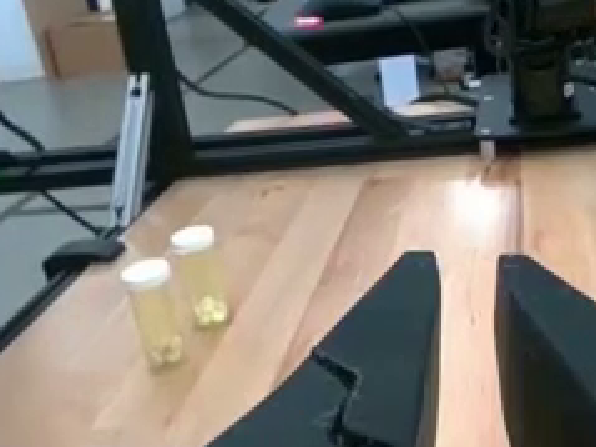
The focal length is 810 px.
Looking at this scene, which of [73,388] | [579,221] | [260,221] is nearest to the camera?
[73,388]

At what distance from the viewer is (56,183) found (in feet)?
2.797

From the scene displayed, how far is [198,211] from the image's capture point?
72.3 centimetres

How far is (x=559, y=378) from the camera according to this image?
0.250 feet

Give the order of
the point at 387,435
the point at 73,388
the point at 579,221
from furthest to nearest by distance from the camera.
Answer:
the point at 579,221
the point at 73,388
the point at 387,435

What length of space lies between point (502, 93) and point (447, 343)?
393 millimetres

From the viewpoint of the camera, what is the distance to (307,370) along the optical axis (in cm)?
7.4

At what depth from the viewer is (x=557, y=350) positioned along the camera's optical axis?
77 millimetres

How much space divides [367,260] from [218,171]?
0.911 feet

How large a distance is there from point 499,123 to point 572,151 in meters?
0.072

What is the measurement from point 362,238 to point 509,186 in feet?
0.440

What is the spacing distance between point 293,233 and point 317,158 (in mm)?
147

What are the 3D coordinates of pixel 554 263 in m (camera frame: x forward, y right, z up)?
(0.514, 0.167, -0.026)

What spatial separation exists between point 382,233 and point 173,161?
274mm

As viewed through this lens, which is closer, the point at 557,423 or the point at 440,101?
the point at 557,423

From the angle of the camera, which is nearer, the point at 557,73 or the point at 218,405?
the point at 218,405

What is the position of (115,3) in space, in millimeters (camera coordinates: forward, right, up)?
(744, -163, 200)

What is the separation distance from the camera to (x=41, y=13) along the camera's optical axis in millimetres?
4815

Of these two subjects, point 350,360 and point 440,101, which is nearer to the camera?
point 350,360

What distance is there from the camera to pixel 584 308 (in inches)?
3.32

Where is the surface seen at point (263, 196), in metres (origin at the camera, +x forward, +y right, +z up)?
(0.732, -0.028, 0.026)

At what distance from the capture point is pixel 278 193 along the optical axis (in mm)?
731

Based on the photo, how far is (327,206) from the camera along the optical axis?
2.224 ft
